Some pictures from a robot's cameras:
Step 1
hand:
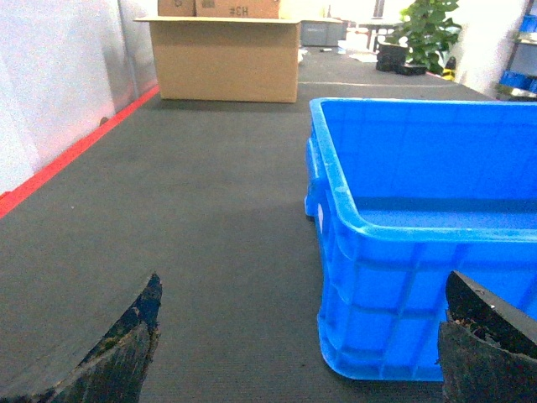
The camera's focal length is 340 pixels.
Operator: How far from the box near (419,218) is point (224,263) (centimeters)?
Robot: about 30.3 cm
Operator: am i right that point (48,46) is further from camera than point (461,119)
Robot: yep
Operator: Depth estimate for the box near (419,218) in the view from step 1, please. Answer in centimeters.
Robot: about 52.2 cm
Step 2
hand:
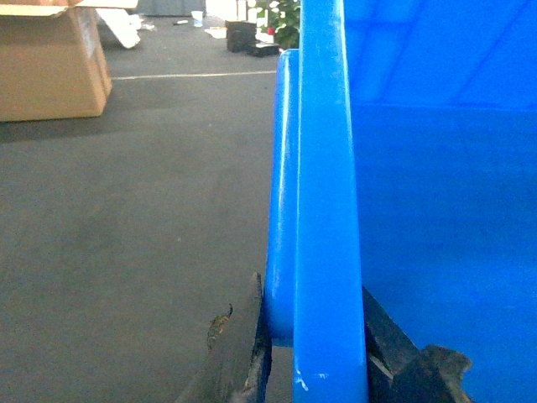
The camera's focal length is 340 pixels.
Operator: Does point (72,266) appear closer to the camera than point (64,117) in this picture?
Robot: yep
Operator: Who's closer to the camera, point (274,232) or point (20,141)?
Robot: point (274,232)
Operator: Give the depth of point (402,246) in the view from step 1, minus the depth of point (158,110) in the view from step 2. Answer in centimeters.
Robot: -76.0 cm
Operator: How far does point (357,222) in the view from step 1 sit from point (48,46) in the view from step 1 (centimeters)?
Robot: about 81.4 cm
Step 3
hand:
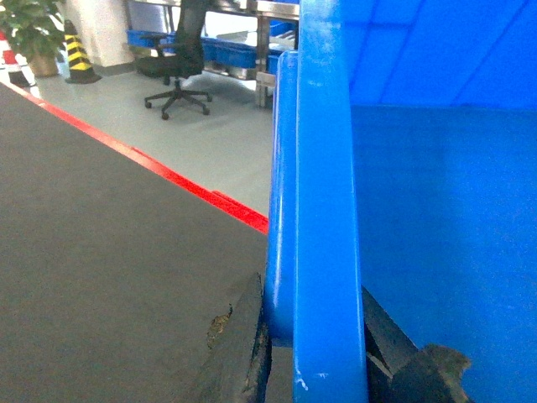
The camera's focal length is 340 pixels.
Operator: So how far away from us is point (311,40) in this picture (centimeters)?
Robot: about 10.8 cm
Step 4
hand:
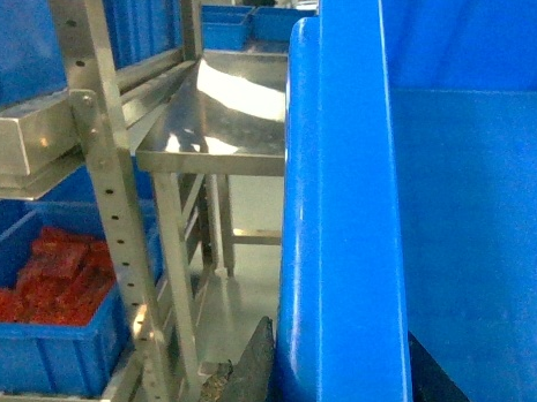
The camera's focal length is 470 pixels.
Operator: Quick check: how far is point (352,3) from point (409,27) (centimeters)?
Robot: about 15.0 cm
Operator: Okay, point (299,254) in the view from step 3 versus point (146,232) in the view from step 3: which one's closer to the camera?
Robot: point (299,254) in the view from step 3
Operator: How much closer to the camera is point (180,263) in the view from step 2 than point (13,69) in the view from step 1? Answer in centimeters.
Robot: 12.9 cm
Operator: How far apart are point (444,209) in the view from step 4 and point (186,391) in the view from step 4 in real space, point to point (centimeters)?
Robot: about 102.6 cm
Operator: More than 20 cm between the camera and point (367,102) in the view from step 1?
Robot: yep
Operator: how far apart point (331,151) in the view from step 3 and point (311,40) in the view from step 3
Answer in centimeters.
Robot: about 4.5 cm
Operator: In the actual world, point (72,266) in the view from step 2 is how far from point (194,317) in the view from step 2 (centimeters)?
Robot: about 21.1 cm
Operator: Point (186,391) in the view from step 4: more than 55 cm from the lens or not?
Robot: yep
